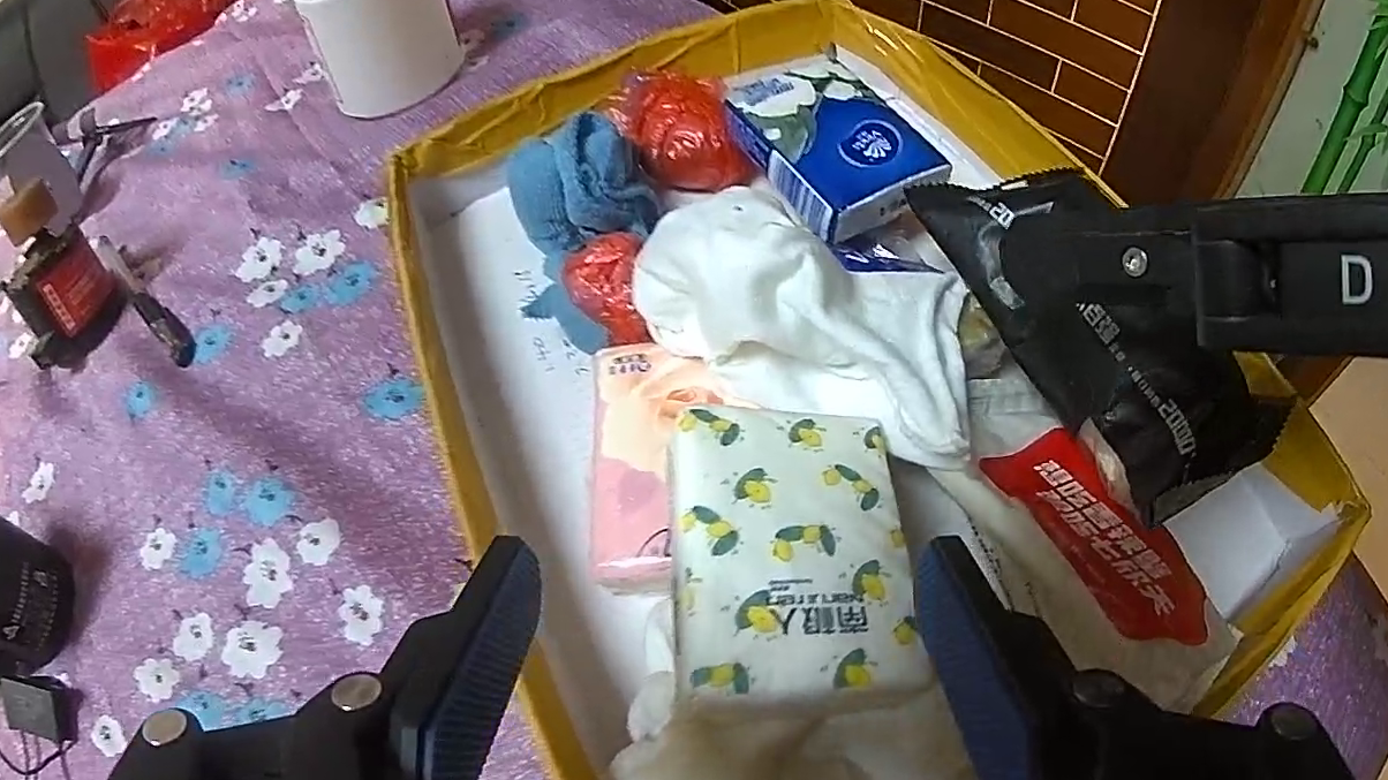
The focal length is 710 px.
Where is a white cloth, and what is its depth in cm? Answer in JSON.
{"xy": [740, 290], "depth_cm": 18.6}
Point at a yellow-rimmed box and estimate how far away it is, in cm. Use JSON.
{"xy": [445, 181], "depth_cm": 29.0}
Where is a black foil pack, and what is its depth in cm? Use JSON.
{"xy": [1176, 410], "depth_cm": 15.5}
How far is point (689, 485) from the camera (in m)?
0.164
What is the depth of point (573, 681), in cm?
18.2
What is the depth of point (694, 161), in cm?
27.8
